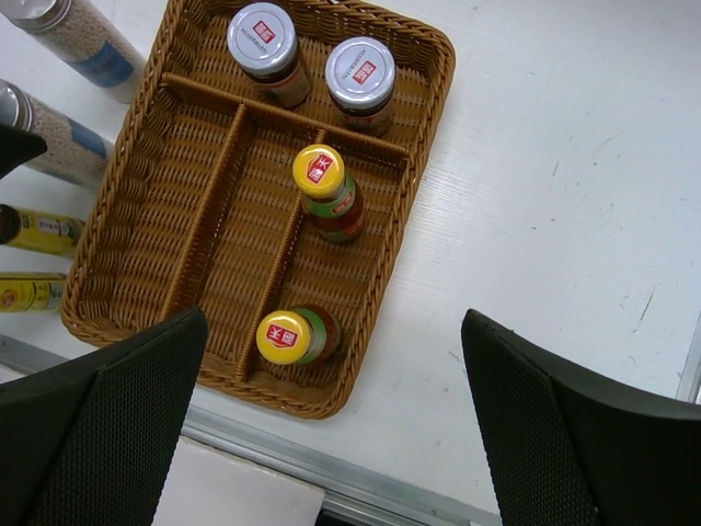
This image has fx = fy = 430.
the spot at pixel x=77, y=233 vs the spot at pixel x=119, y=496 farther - The spot at pixel x=77, y=233.
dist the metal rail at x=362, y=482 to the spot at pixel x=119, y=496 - 40.0 centimeters.
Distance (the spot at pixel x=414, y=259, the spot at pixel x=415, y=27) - 23.0 centimeters.
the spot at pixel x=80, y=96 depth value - 48.7 centimeters.
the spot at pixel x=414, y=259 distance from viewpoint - 46.2 centimeters.
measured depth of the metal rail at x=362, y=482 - 45.0 centimeters.
